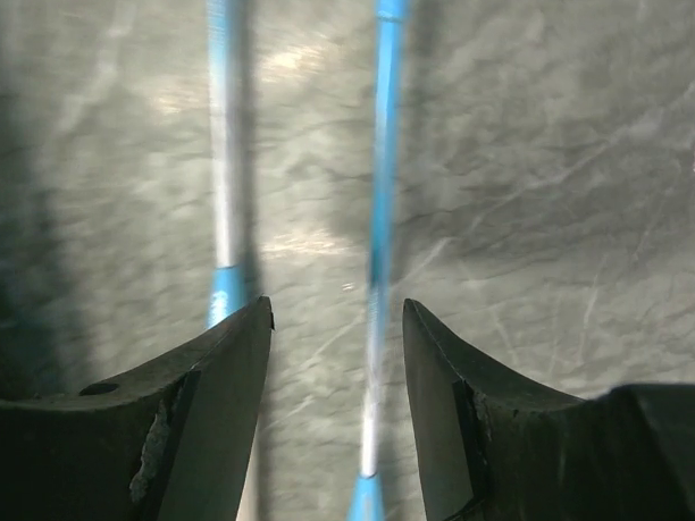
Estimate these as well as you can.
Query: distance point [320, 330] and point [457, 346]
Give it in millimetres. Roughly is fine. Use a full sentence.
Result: The actual distance between point [320, 330] and point [457, 346] is close to 107 millimeters.
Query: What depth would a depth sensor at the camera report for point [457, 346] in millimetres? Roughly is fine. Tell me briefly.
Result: Judging by eye, point [457, 346] is 101 millimeters from the camera.
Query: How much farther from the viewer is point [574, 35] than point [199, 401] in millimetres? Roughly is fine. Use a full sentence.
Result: Behind point [199, 401], at a greater camera distance, sits point [574, 35], by 50 millimeters.
